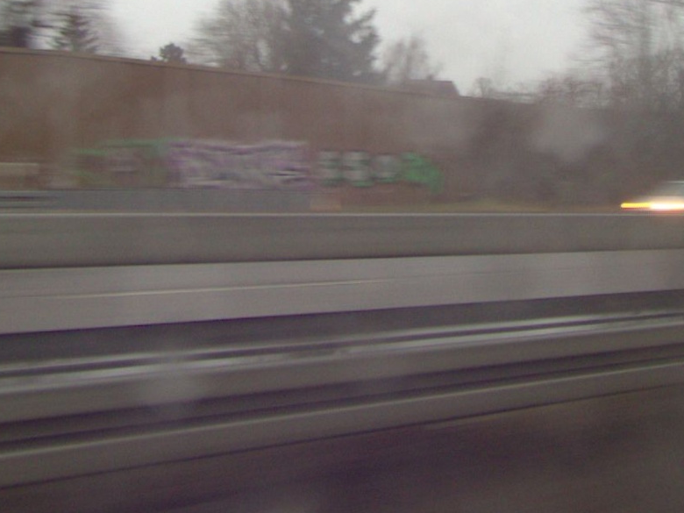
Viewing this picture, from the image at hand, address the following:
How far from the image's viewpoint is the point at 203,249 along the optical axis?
10.7ft

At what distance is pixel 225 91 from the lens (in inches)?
1219

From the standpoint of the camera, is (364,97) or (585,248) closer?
(585,248)

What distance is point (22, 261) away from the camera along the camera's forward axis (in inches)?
112

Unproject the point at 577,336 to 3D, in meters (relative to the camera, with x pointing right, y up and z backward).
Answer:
(1.08, -0.35, -4.11)

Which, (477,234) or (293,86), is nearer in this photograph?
(477,234)

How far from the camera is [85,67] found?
1083 inches

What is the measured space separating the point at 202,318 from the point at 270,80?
29.1m

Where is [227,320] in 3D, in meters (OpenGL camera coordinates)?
(-0.52, -0.27, -3.90)

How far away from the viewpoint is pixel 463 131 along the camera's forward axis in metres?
39.0

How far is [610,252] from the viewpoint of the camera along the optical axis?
4594 mm

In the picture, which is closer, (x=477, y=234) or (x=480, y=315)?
(x=477, y=234)

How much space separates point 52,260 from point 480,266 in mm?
2067

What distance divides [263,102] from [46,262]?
2978 centimetres

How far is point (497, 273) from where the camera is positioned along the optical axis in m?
3.69

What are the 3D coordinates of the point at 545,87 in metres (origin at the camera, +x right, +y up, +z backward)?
(8.76, 7.07, -37.43)

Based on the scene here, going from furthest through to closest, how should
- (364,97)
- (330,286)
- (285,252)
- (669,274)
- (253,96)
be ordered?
(364,97) > (253,96) > (669,274) > (330,286) > (285,252)

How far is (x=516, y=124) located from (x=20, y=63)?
2177 cm

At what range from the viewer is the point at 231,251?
10.8 ft

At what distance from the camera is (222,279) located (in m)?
3.28

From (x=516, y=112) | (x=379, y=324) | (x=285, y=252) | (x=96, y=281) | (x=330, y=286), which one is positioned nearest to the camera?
(x=96, y=281)

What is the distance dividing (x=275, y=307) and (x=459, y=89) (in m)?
35.6

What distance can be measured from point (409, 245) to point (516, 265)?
0.69 m
